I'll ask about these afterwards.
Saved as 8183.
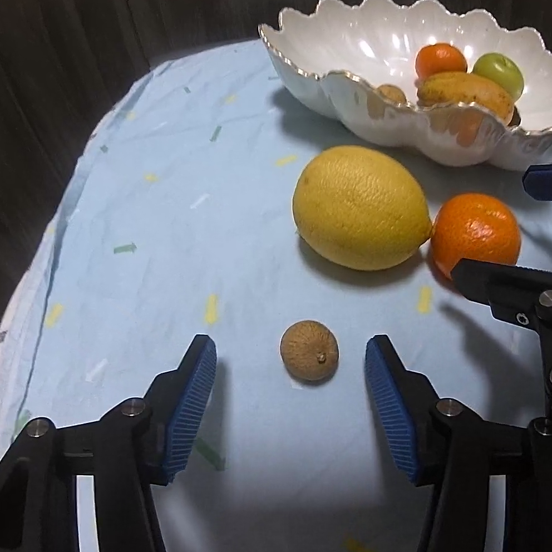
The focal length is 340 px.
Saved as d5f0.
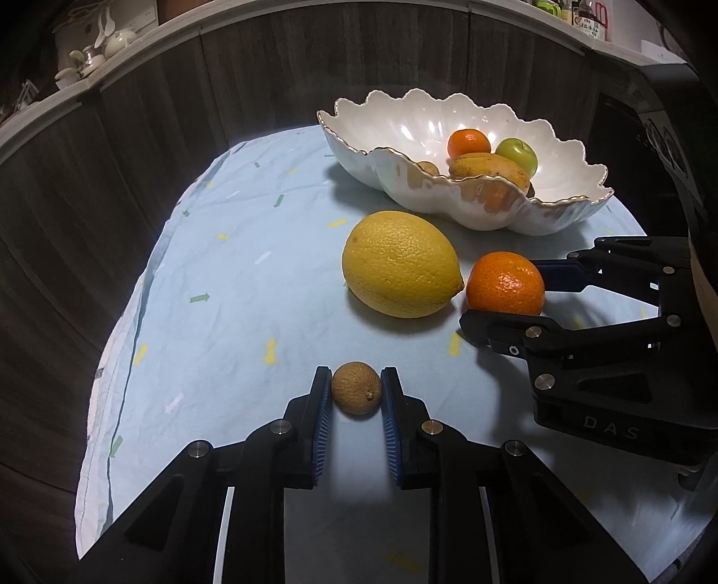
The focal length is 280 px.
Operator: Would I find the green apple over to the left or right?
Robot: right
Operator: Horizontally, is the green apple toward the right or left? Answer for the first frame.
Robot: right
